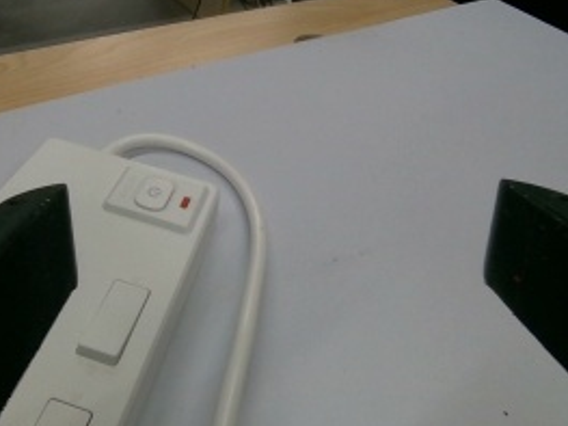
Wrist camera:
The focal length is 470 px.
Starting at the middle of the photo, does the path to the switch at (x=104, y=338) head away from or towards the right border?

away from

If this photo were rotated 180 degrees, which would then sit nearer the top edge, the switch or the white plastic power strip?

the switch

